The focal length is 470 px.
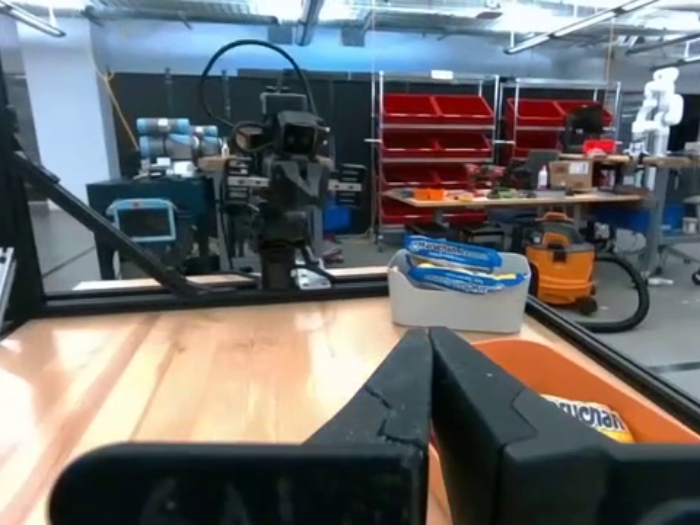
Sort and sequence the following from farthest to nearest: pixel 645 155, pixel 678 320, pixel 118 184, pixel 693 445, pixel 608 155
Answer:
pixel 608 155, pixel 645 155, pixel 678 320, pixel 118 184, pixel 693 445

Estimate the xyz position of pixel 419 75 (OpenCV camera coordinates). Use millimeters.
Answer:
(663, -1781, 4457)

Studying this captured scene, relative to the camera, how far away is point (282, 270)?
754 mm

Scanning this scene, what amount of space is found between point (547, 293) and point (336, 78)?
9.338 feet

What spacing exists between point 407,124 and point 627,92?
2768 millimetres

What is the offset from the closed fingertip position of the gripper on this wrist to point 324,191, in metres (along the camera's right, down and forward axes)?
(-0.048, -0.107, 0.482)

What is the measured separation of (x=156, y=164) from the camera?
263.5 centimetres

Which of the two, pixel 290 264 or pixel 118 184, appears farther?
pixel 118 184

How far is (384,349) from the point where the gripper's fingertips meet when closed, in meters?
0.49

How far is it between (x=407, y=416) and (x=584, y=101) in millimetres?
5685

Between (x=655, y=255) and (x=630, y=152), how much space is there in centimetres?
80.3

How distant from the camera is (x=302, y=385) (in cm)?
50.1

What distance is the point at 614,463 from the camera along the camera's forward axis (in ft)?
0.11

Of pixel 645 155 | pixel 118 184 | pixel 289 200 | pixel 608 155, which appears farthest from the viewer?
pixel 608 155

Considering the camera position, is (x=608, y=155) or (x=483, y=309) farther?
(x=608, y=155)

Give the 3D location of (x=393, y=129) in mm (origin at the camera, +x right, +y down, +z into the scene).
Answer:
(396, -1211, 4282)

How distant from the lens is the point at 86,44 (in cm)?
476.6

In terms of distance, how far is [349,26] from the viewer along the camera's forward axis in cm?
489.7

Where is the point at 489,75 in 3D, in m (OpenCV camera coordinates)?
(1.401, -1.880, 4.656)

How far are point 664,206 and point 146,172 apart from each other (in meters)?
3.46

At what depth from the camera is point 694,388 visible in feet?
6.61

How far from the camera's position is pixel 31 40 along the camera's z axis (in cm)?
472.5

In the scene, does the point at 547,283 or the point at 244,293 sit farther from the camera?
the point at 547,283

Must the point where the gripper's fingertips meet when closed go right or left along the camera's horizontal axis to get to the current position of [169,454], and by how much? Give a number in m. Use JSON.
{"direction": "left", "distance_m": 0.030}

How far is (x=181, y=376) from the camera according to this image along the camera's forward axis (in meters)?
0.53

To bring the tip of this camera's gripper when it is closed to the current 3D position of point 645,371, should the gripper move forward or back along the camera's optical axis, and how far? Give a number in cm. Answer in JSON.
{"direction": "forward", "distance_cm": 36.4}

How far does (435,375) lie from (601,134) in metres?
5.18
